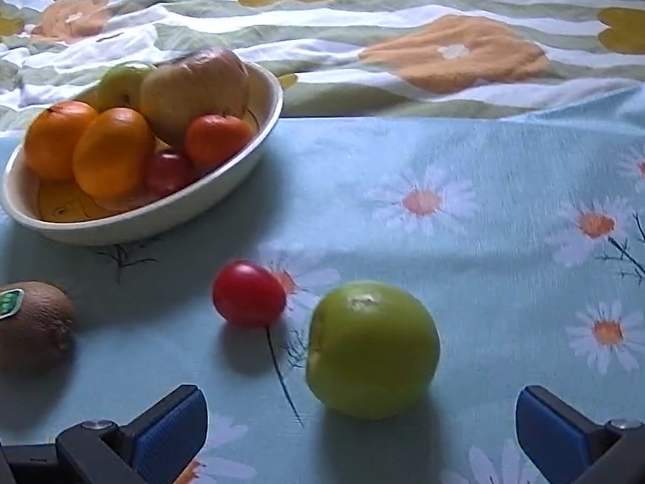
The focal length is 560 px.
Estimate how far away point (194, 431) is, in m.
0.120
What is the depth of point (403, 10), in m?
0.967
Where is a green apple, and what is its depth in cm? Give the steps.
Location: (372, 339)
Endpoints: (368, 418), (378, 283)
Size in pixels = sqrt((378 - 368)**2 + (418 - 283)**2) = 135 px
True size ~ 5.2 cm
Depth = focal length * true size / size in pixels = 560 * 5.2 / 135 = 21.6 cm
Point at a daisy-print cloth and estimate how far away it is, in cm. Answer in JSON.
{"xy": [577, 251], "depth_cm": 27.8}
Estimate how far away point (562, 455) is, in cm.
10.6
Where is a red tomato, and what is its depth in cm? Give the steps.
Location: (247, 295)
Endpoints: (212, 293), (285, 293)
Size in pixels = 285 - 212 = 73 px
True size ~ 3.5 cm
Depth = focal length * true size / size in pixels = 560 * 3.5 / 73 = 26.8 cm
